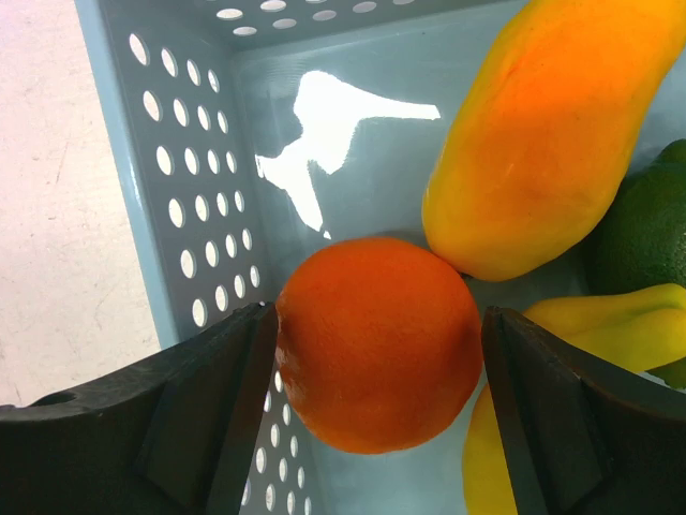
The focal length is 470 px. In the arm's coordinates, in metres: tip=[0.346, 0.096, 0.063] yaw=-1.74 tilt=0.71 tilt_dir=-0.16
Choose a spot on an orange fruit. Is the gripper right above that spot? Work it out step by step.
Orange fruit: pixel (379, 351)
Going straight down, the gripper lands at: (378, 313)
Error right in the picture: about 0.001 m
Error up in the picture: about -0.008 m
Picture right, in the arm's axes = (cos(yaw), sin(yaw)) = (cos(-1.74), sin(-1.74)) = (-0.168, -0.986)
Picture up, in the arm's axes = (-sin(yaw), cos(yaw)) = (0.986, -0.168)
Move = error right * picture right + error up * picture up = 0.001 * (-0.168, -0.986) + (-0.008) * (0.986, -0.168) = (-0.008, 0.000) m
Target = tip + move = (0.346, 0.096) + (-0.008, 0.000) = (0.338, 0.096) m
Distance to move = sqrt((-0.008)^2 + 0.000^2) = 0.008 m
Lined up (within 0.02 m)? 0.008 < 0.02, so yes
